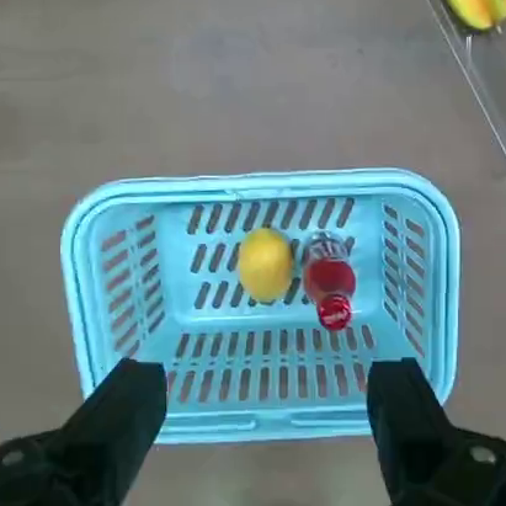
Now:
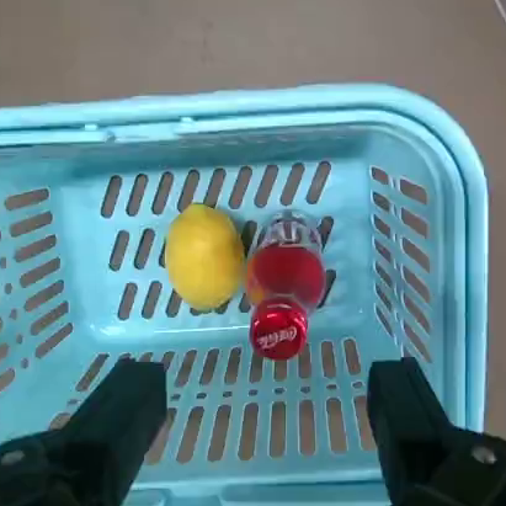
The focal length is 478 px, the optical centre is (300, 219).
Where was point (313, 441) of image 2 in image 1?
[345, 388]
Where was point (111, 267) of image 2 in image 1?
[192, 270]
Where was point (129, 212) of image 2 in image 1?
[208, 230]
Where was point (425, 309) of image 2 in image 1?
[421, 303]
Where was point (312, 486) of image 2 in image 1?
[347, 413]
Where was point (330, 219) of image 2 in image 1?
[352, 238]
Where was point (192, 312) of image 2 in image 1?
[250, 303]
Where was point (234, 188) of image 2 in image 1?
[284, 216]
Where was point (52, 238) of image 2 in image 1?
[155, 249]
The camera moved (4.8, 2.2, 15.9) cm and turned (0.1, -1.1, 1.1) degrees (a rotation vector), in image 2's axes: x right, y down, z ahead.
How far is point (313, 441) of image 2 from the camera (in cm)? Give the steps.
Same point in image 1: (345, 388)
Lens distortion: small
Corrected for the turn = (345, 388) rotated by (-0.1, 1.1, -1.1) degrees = (358, 388)
Shift in y = 388 - 441 = -53 px
Pixels from centre = 388 - 219 = 169 px
Depth = (focal length * move down - pixels from centre * move ahead) / shift = (478 * 2.2 - 169 * 15.9) / (-53) = (1051.6 - 2687.1) / (-53) = -1635.5 / (-53) = 30.9 cm
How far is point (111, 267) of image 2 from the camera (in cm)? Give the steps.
Same point in image 1: (192, 270)
Lens distortion: small
Corrected for the turn = (192, 270) rotated by (-0.1, 1.1, -1.1) degrees = (203, 273)
Shift in x = 203 - 111 = 92 px
Pixels from centre = 203 - 300 = -97 px
Depth = (focal length * move right - pixels from centre * move ahead) / shift = (478 * 4.8 - (-97) * 15.9) / 92 = (2294.4 - (-1542.3)) / 92 = 3836.7 / 92 = 41.7 cm
